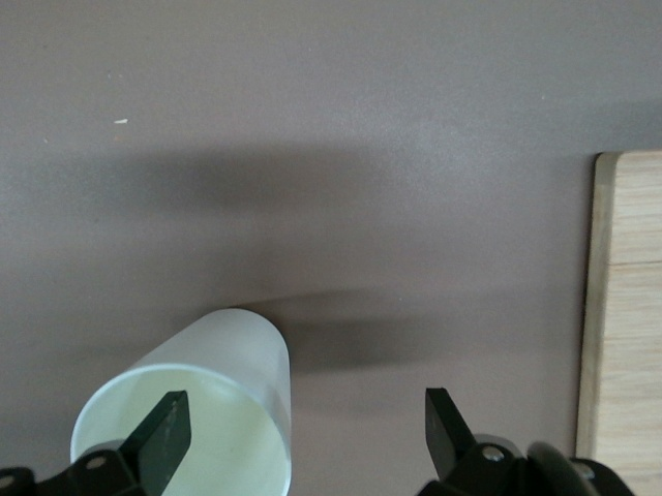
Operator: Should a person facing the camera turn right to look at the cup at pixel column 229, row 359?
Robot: yes
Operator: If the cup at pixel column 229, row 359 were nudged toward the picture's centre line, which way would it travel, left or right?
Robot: right
